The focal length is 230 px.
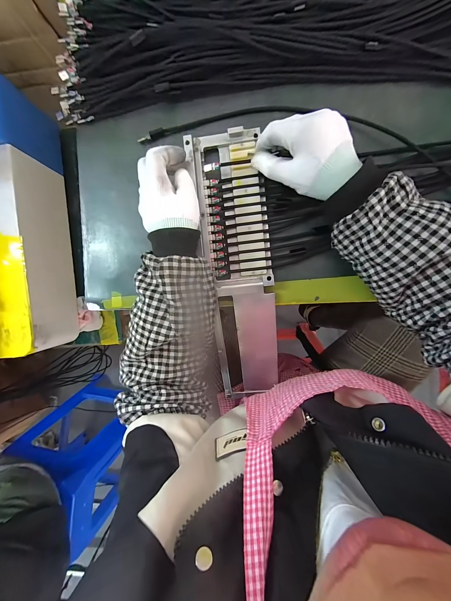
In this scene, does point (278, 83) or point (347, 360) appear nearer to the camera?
point (278, 83)

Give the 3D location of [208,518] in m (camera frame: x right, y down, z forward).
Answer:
(-0.013, 0.163, 0.170)

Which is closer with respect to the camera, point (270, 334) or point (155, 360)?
point (155, 360)

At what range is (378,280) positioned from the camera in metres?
0.258

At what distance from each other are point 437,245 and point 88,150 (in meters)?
0.435

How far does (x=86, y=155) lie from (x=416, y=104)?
432 millimetres

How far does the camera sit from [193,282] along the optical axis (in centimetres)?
26.2

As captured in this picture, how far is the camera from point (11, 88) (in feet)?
1.265

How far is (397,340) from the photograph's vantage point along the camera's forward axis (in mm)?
384

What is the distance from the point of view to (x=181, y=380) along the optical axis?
283mm

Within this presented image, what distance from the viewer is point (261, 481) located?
186mm

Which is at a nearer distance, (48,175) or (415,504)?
(415,504)

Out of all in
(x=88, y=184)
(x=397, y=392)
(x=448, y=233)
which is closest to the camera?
(x=448, y=233)

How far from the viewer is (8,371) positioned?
1016mm

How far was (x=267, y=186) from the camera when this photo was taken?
0.985 feet

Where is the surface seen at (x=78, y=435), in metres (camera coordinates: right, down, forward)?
(-0.694, 0.641, 1.081)

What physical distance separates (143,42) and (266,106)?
0.166 m

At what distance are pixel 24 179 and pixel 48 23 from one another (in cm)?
26.1

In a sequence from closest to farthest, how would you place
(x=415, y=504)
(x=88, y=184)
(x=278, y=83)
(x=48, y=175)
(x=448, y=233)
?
(x=415, y=504)
(x=448, y=233)
(x=278, y=83)
(x=88, y=184)
(x=48, y=175)

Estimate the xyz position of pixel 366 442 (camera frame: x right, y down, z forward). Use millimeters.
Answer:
(105, 106, 169)

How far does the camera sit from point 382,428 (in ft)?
0.620

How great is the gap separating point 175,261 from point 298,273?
0.539ft

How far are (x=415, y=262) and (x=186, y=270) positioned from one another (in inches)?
9.13
